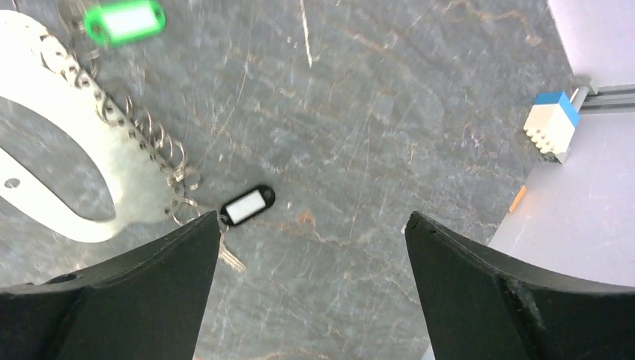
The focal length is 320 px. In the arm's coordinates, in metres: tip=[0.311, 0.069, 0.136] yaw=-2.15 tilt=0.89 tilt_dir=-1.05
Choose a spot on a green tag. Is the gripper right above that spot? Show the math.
Green tag: pixel (120, 22)
Where the gripper would land: (236, 185)
Error right in the picture ≈ -0.074 m
Error up in the picture ≈ 0.112 m
Picture right, in the arm's axes = (cos(yaw), sin(yaw)) = (cos(-2.15), sin(-2.15)) = (-0.547, -0.837)
Picture up, in the arm's axes = (-sin(yaw), cos(yaw)) = (0.837, -0.547)
Move = error right * picture right + error up * picture up = -0.074 * (-0.547, -0.837) + 0.112 * (0.837, -0.547) = (0.134, 0.001) m
Target = tip + move = (0.311, 0.069) + (0.134, 0.001) = (0.445, 0.070) m
Length of the move = sqrt(0.134^2 + 0.001^2) = 0.134 m
Lined up (within 0.02 m)? 0.134 >= 0.02, so no
